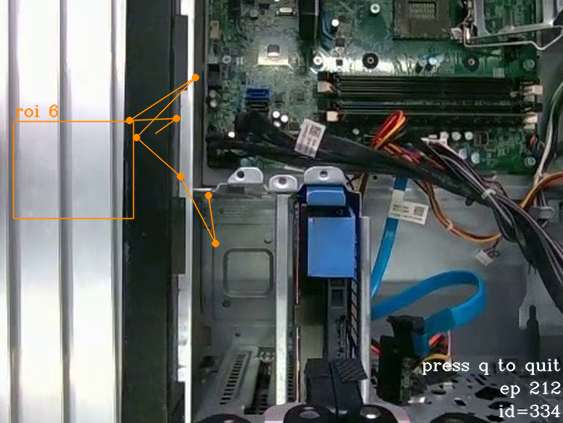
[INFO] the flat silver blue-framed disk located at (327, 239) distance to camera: 21.2 centimetres
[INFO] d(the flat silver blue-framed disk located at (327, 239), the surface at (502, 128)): 21.1 centimetres
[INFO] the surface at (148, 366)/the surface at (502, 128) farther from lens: the surface at (502, 128)
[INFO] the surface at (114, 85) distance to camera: 37.2 centimetres
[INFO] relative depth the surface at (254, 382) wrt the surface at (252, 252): -6.9 centimetres
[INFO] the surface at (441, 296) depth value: 36.8 centimetres
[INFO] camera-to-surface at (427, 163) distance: 29.8 centimetres
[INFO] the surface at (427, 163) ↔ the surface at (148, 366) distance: 19.8 centimetres
